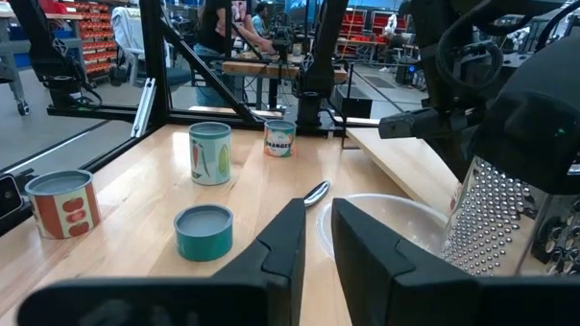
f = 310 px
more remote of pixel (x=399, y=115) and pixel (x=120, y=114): Pixel (x=120, y=114)
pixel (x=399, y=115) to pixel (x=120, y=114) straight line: 72.0 centimetres
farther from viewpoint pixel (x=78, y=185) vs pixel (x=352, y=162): Pixel (x=352, y=162)
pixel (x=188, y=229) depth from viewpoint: 34.4 centimetres
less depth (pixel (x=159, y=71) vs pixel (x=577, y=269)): Pixel (x=577, y=269)
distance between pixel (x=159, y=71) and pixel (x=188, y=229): 51.3 centimetres
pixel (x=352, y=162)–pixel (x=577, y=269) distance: 43.6 centimetres
